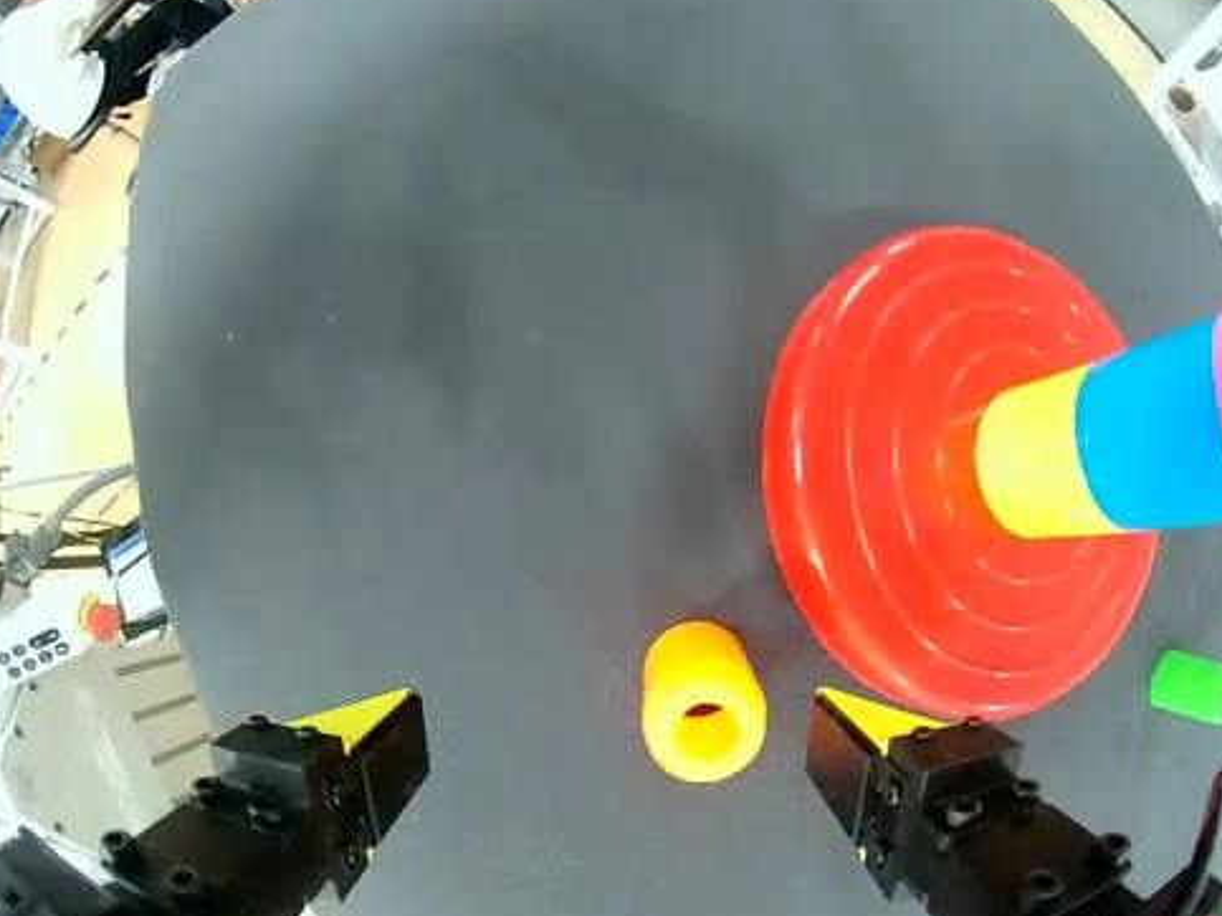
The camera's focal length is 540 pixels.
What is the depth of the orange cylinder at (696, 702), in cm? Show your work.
Real size: about 2.7 cm
Endpoints: (643, 702), (765, 702)
Size in the image = 765 - 643 = 122 px
Distance from the camera = focal length * real size / size in the image = 540 * 2.7 / 122 = 12.0 cm
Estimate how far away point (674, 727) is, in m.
0.109
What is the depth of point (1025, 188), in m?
0.156
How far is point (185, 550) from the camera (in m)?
0.176
